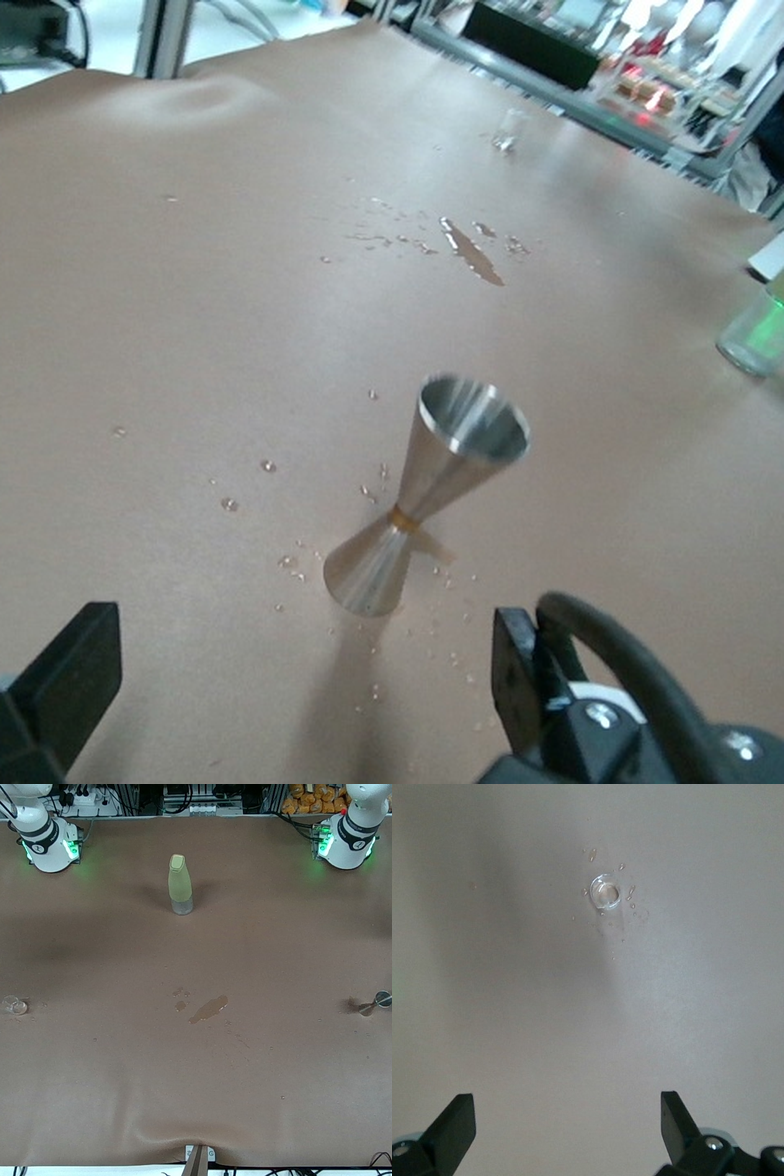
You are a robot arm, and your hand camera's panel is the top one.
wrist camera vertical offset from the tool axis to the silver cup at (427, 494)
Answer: Up: 1.6 centimeters
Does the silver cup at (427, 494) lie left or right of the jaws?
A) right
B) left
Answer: A) right
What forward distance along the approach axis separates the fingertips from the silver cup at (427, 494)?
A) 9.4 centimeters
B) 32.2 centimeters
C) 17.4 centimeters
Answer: A) 9.4 centimeters
